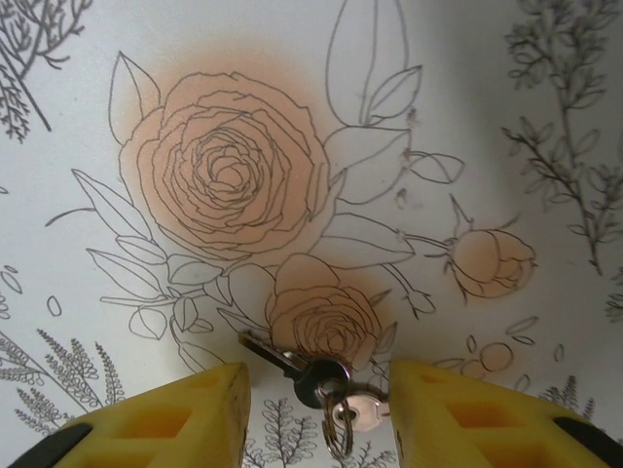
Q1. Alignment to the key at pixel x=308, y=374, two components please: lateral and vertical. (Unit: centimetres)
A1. 0.3 centimetres to the left / 0.1 centimetres up

